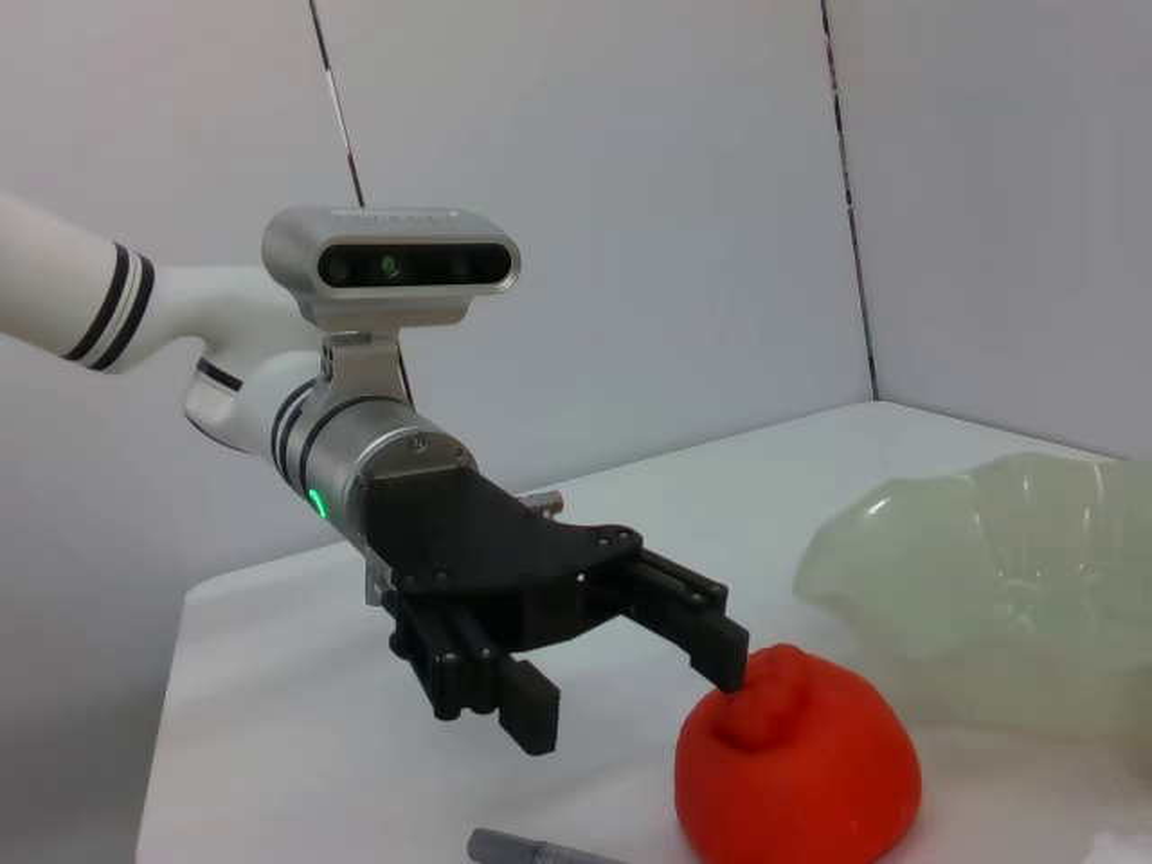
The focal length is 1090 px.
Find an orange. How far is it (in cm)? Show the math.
Pixel: (801, 774)
Opposite edges: (675, 754), (917, 754)
Size in pixels = 917 - 675 = 242 px
Real size ~ 8.2 cm
Depth = focal length * real size / size in pixels = 1090 * 8.2 / 242 = 36.9 cm
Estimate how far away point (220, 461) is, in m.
0.848
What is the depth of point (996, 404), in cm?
82.4
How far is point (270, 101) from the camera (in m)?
0.813
